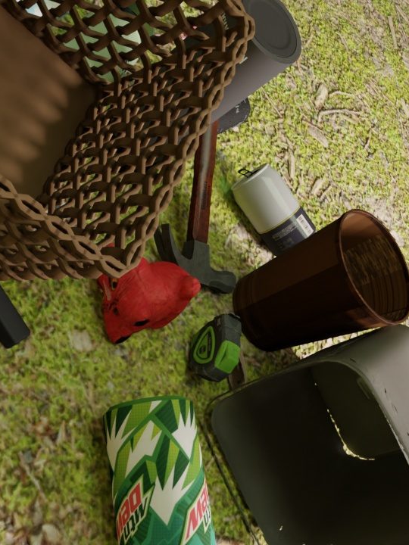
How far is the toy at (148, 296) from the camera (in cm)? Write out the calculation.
Opposite edges: (102, 317), (199, 281)
Physical size: about 10.5 cm
Size in the image = sqrt((199 - 102)^2 + (317 - 281)^2) = 103 px
Focal length: about 690 px
Distance = focal length * physical size / size in the image = 690 * 10.5 / 103 = 70.3 cm
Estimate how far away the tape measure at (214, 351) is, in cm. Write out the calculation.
Opposite edges: (218, 315), (218, 382)
Physical size: about 7.1 cm
Size in the image = 382 - 315 = 67 px
Distance = focal length * physical size / size in the image = 690 * 7.1 / 67 = 73.1 cm
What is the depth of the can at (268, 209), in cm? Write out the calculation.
Opposite edges: (244, 167), (296, 244)
Physical size: about 12.0 cm
Size in the image = sqrt((296 - 244)^2 + (244 - 167)^2) = 93 px
Distance = focal length * physical size / size in the image = 690 * 12.0 / 93 = 89.0 cm
